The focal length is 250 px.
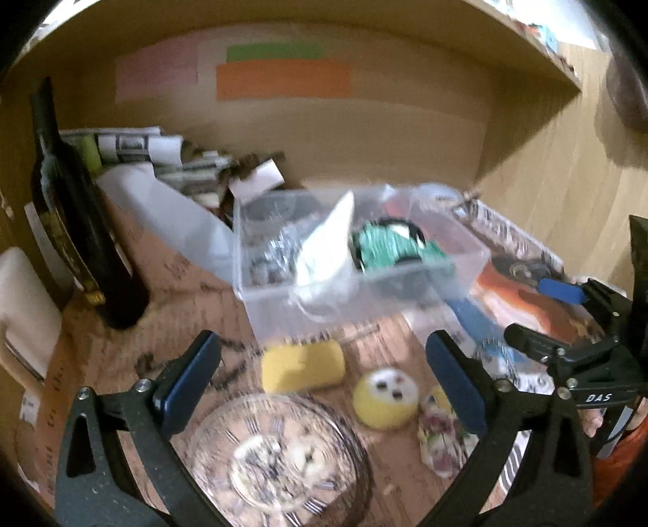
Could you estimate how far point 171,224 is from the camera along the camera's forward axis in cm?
23.7

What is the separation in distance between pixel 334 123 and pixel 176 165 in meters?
0.247

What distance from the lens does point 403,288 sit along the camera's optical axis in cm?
21.7

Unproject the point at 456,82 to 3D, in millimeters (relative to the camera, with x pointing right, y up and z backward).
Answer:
(250, 335, -324)

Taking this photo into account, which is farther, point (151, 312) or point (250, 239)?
point (250, 239)

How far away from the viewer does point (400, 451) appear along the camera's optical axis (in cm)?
13.4

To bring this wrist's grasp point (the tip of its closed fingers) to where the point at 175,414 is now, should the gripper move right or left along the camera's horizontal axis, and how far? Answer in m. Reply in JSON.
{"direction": "left", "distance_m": 0.047}

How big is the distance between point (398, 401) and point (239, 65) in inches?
16.91

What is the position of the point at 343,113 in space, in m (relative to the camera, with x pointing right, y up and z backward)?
(0.033, 0.235, -0.345)

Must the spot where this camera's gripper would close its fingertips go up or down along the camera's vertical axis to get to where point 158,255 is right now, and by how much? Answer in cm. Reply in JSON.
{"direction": "up", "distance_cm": 4.2}

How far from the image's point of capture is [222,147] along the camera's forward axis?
336 mm

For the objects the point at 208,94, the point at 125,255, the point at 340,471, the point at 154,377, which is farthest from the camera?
the point at 208,94

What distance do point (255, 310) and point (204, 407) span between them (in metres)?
0.093

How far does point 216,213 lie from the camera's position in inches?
11.47

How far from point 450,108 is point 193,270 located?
1.619 ft

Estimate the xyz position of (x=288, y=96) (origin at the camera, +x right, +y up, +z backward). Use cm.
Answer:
(-5.1, 24.8, -31.1)

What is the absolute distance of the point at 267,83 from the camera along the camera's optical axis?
29.1cm

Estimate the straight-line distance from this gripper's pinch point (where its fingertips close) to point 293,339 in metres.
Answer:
0.098

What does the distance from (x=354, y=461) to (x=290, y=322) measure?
0.409 ft

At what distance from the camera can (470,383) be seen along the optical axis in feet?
0.208

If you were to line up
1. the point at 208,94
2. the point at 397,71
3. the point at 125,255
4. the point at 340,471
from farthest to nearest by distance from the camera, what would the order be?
the point at 397,71 → the point at 208,94 → the point at 125,255 → the point at 340,471

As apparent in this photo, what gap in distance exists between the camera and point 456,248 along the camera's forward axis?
0.272m

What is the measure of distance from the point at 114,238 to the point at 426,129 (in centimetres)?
50.2

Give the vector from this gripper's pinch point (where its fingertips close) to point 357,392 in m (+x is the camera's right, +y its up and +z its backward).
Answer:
(0.025, -0.056, -0.026)

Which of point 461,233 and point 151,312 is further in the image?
point 461,233

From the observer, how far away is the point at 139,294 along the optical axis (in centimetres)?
22.6

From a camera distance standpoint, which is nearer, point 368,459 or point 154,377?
point 368,459
